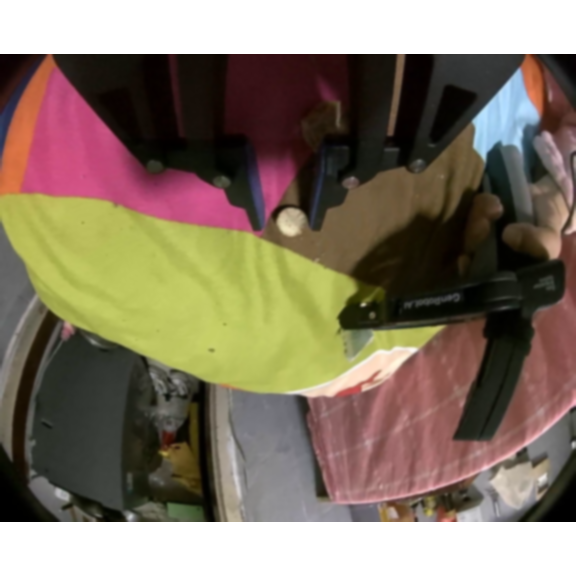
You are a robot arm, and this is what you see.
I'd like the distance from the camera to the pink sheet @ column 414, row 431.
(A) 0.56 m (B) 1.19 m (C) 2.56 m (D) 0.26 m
D
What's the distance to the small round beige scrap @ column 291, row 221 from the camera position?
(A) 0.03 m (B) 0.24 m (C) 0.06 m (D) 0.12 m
D
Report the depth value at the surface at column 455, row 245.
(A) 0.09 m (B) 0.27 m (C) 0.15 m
C
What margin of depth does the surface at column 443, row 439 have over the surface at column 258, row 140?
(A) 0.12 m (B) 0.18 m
A
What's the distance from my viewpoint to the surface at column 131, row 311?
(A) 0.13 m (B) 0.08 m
A
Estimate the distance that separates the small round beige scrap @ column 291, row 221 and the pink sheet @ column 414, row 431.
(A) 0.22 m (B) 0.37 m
B
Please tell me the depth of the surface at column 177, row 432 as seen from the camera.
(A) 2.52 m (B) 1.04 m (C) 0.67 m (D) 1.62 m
B
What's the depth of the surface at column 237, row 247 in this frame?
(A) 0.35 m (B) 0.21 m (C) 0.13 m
C
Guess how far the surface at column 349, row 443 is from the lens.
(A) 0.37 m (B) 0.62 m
A
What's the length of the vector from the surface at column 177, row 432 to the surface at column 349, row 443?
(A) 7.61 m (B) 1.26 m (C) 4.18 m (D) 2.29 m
B
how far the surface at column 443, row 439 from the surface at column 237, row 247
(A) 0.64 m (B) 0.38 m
B
